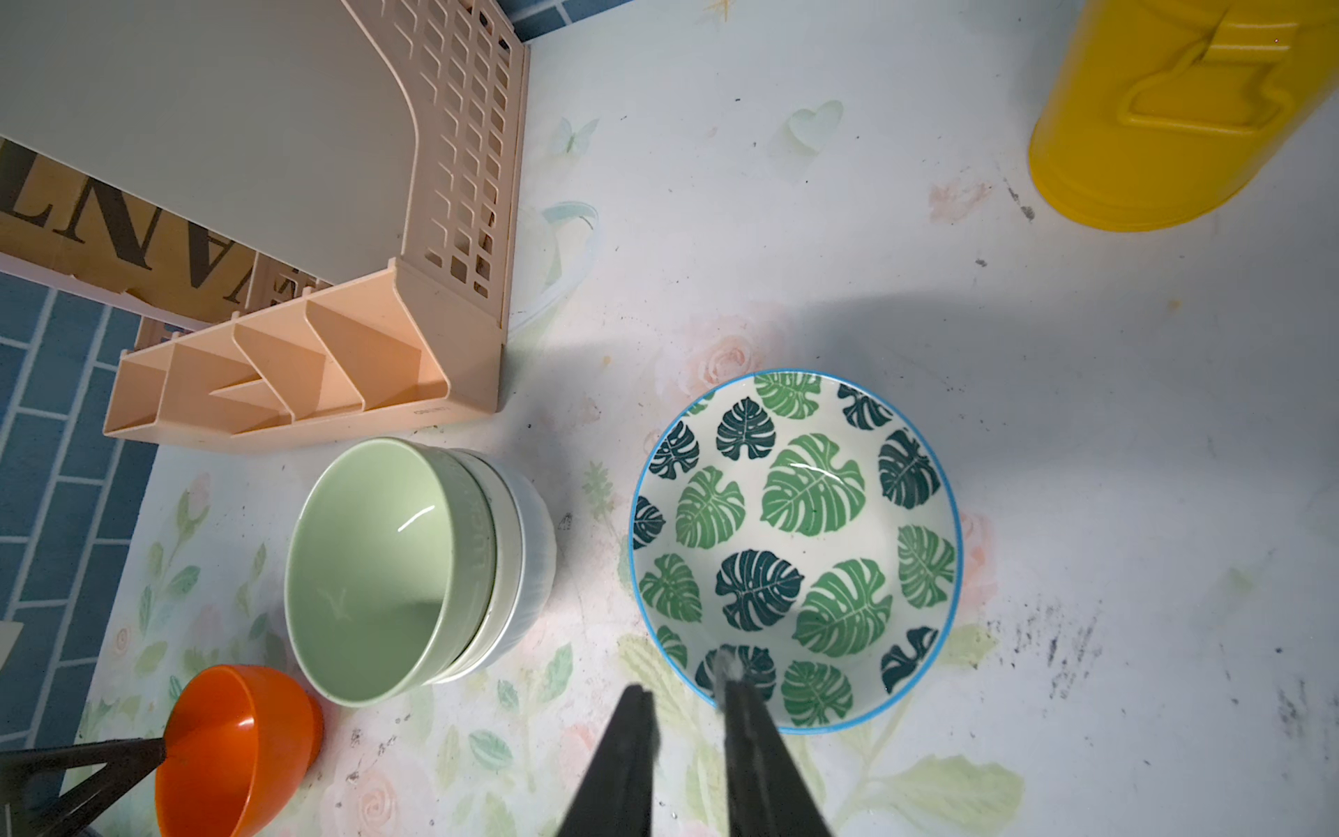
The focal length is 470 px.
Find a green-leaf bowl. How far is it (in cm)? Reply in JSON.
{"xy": [796, 543], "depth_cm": 22.3}
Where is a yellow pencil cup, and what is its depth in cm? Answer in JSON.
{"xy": [1175, 110], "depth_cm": 17.4}
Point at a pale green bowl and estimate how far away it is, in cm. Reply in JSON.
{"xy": [370, 564], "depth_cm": 26.6}
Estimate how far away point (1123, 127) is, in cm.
19.0
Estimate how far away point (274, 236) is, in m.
0.283
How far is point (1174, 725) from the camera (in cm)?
19.0
